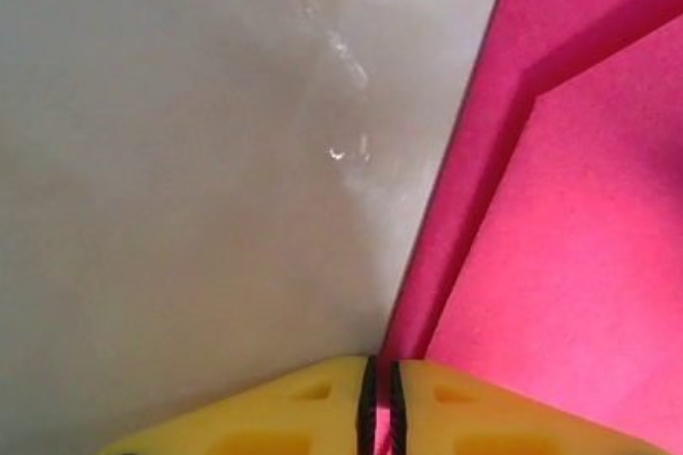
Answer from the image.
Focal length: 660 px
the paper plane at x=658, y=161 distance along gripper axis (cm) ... 1.4
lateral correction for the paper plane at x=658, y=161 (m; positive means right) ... +0.039
